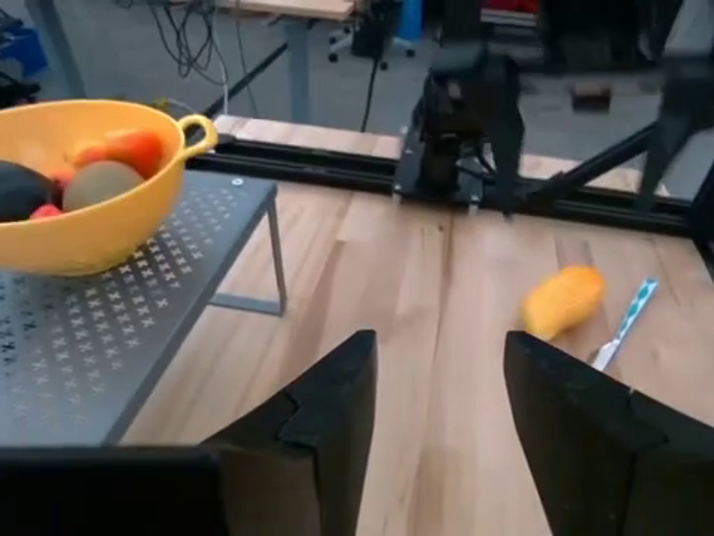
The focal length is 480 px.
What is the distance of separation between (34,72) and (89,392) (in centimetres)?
344.3

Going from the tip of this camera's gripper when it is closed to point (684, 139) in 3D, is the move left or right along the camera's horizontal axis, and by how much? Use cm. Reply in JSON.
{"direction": "right", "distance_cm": 15.3}

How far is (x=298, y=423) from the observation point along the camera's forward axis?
0.065 m

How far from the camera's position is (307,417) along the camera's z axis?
6.7 cm

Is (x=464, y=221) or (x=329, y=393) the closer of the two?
(x=329, y=393)

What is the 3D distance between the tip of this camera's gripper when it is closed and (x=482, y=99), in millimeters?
211

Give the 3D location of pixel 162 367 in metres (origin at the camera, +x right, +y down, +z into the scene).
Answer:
(-0.109, 0.056, 0.281)

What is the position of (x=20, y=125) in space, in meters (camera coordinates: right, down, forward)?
(-0.227, -0.096, 0.346)

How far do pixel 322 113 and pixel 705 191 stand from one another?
2465 mm

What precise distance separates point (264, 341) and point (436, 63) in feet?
1.027

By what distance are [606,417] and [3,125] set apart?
404 mm

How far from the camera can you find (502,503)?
0.361 metres

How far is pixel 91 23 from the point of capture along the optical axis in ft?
12.551

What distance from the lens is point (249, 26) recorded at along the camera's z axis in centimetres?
335.2

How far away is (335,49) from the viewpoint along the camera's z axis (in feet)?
11.674

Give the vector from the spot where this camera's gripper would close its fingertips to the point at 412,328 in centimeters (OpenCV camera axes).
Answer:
(3.9, 4.3, 39.1)

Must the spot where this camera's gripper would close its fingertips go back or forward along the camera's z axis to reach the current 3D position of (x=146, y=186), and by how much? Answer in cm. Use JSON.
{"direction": "forward", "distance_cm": 17.0}

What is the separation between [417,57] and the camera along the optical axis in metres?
3.720

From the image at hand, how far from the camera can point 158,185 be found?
28.7cm

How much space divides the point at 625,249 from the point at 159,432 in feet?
1.889

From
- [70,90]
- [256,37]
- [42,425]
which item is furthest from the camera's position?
[256,37]

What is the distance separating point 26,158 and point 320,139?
0.517m

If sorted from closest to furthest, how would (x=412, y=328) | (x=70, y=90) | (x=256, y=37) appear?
(x=412, y=328) < (x=70, y=90) < (x=256, y=37)

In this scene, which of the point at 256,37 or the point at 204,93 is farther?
the point at 256,37

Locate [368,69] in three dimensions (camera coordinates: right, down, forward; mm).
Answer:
(87, -1405, 3416)

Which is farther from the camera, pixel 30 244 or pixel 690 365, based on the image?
pixel 690 365

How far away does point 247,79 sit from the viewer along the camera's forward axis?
3.127 metres
